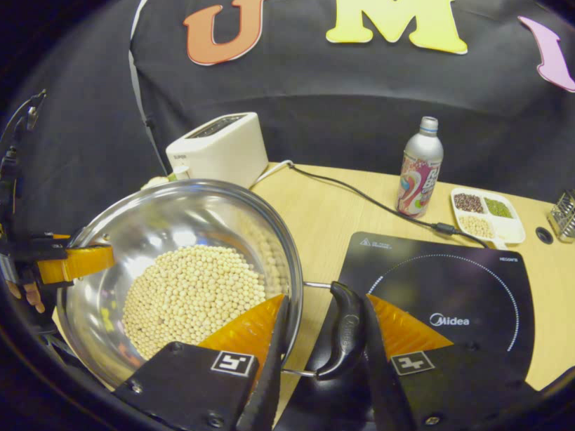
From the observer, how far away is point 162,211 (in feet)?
0.866

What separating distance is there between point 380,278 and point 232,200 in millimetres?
198

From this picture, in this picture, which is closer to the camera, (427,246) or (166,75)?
(427,246)

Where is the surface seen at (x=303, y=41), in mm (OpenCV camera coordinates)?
(18, -528, 429)

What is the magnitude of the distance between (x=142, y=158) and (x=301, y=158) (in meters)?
0.674

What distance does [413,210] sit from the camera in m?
0.370

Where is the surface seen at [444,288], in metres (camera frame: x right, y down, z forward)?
(0.185, 0.103, 0.210)

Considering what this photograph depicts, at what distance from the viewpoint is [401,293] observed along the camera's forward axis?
223 millimetres

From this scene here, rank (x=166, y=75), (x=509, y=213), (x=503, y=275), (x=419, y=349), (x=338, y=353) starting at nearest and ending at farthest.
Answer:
(x=419, y=349)
(x=338, y=353)
(x=503, y=275)
(x=509, y=213)
(x=166, y=75)

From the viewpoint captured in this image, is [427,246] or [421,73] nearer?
[427,246]

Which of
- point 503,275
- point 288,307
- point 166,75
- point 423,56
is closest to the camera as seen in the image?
point 288,307

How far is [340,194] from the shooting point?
470mm

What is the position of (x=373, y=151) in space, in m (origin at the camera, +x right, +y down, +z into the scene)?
(0.242, -0.209, 0.593)

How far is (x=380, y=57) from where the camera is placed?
39.9cm

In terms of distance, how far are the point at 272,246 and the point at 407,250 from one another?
19.0 cm

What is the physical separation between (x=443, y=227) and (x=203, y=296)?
14.88 inches

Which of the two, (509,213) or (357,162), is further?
(357,162)

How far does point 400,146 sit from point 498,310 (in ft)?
1.749

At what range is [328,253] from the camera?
351mm

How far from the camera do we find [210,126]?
18.38 inches

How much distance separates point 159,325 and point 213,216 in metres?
0.153

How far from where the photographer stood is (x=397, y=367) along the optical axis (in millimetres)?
55

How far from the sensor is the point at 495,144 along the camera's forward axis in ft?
1.283
